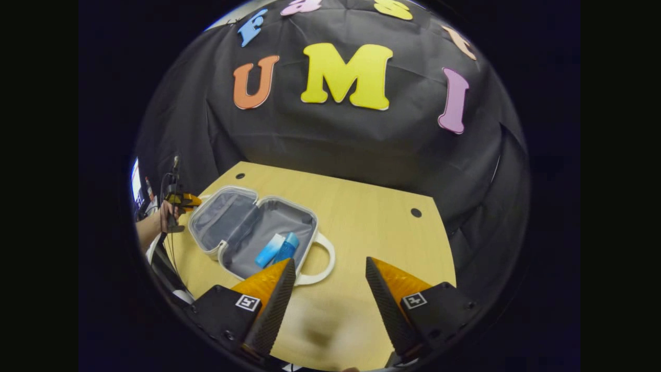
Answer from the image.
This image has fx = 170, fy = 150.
Operator: quick check: the spot at (255, 121) or the spot at (399, 83) closer to cam?
Robot: The spot at (399, 83).
Operator: How far is the spot at (399, 83) from the pale wooden table @ (372, 216)?
Robot: 59.4 cm.
Operator: depth from camera for the pale wooden table @ (372, 216)
Robot: 59.4 cm.
Operator: Camera distance of the spot at (247, 151)?
Robot: 77.4 cm.
Operator: which is nearer, the spot at (383, 143) or the spot at (319, 282)
Robot: The spot at (319, 282).
Operator: Not the pixel distance, the real one: how far is the spot at (327, 188) from the spot at (255, 121)?
Robot: 48.2 cm.
Operator: Checking: how far is the spot at (327, 188) from my camera right now?
Robot: 72.6 cm.
